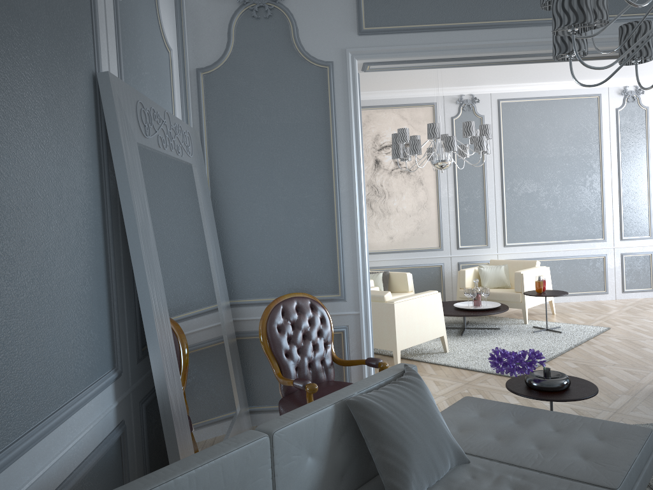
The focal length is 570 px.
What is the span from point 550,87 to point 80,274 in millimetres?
6658

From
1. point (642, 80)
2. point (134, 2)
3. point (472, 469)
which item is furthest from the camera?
point (642, 80)

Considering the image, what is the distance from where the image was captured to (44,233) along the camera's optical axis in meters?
1.51

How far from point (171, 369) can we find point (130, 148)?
0.80m

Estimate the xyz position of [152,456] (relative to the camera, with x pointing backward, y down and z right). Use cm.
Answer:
(-231, 90, -71)

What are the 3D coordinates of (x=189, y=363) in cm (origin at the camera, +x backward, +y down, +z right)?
(-234, 53, -57)

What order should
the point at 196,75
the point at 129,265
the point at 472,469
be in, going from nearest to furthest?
the point at 472,469
the point at 129,265
the point at 196,75

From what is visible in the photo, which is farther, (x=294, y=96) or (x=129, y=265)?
(x=294, y=96)

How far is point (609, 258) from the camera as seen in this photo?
7.12 metres

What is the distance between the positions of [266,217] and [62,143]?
1.83 meters

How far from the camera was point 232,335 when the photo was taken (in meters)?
3.26

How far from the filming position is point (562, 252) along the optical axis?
7.11 m

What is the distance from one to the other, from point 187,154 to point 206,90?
66 centimetres

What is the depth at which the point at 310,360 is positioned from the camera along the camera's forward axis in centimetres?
315

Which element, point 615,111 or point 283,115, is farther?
point 615,111

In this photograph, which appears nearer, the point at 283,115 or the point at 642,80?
the point at 283,115

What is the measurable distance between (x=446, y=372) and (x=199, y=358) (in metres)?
2.43

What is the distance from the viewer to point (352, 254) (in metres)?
3.43

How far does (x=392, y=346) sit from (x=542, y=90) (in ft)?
14.1

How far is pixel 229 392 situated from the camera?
3.01 metres

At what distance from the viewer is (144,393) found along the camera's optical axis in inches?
88.5

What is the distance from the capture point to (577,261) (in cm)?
711

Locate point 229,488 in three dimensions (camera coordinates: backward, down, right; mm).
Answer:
(-1453, 651, -250)
